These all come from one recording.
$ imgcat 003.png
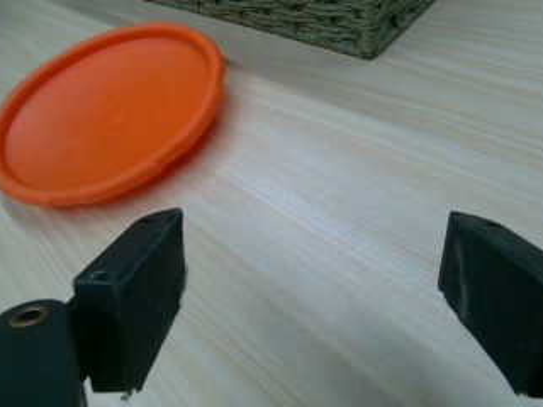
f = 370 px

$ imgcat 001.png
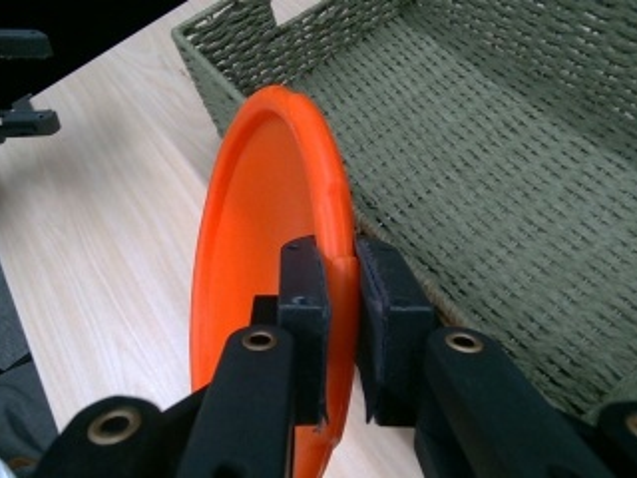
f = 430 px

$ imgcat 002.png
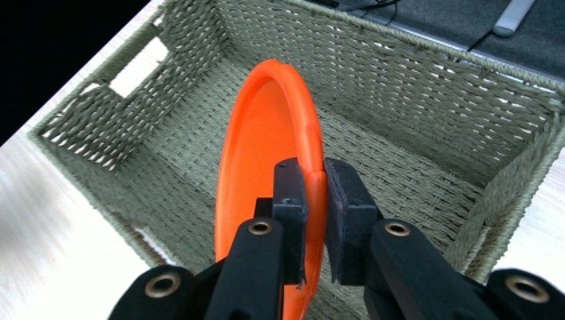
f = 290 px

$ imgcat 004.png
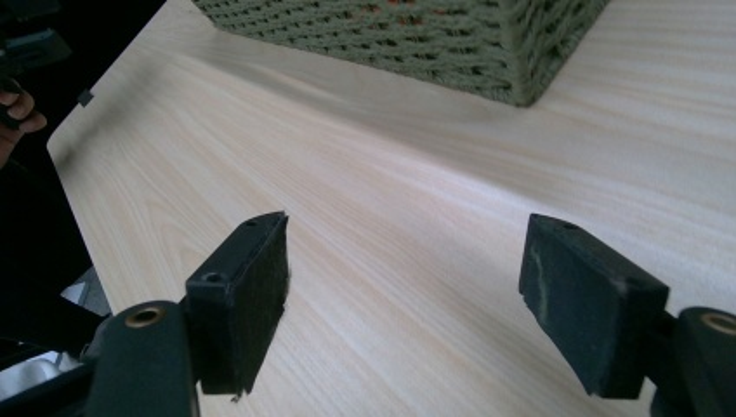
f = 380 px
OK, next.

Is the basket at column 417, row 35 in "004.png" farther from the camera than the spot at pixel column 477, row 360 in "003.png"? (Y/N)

Y

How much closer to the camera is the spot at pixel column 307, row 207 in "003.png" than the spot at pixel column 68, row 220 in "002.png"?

0.217m

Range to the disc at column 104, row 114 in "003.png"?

approximately 0.239m

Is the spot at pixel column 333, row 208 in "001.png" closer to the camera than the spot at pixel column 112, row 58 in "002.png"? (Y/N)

Y

